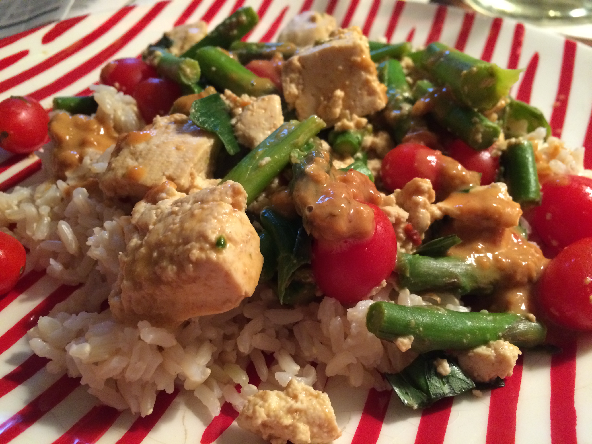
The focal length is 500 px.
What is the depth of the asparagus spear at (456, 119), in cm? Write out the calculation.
Opposite edges: (413, 90), (496, 139)
Actual size ≈ 3.7 cm
Size in pixels = √((496 - 413)² + (139 - 90)²) = 96 px
Depth = focal length · actual size / size in pixels = 500 · 3.7 / 96 = 19.3 cm
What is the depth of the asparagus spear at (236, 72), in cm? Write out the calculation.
Opposite edges: (198, 49), (269, 94)
Actual size ≈ 4.6 cm
Size in pixels = √((269 - 198)² + (94 - 49)²) = 84 px
Depth = focal length · actual size / size in pixels = 500 · 4.6 / 84 = 27.4 cm
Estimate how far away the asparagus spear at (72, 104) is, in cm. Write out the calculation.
Opposite edges: (52, 106), (97, 104)
Actual size ≈ 2.1 cm
Size in pixels = √((97 - 52)² + (106 - 104)²) = 45 px
Depth = focal length · actual size / size in pixels = 500 · 2.1 / 45 = 23.3 cm
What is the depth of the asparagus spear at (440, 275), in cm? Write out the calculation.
Opposite edges: (394, 268), (497, 276)
Actual size ≈ 2.8 cm
Size in pixels = √((497 - 394)² + (276 - 268)²) = 103 px
Depth = focal length · actual size / size in pixels = 500 · 2.8 / 103 = 13.6 cm
